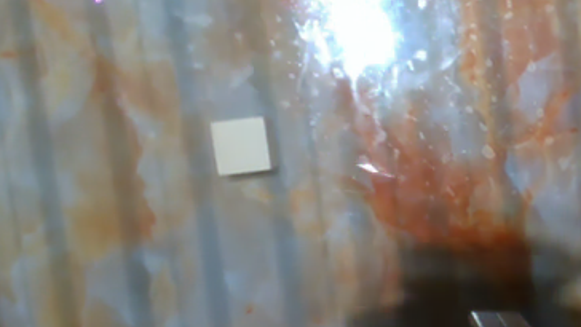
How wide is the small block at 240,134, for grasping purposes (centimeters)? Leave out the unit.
3.0

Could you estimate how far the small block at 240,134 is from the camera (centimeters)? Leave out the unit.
39.9

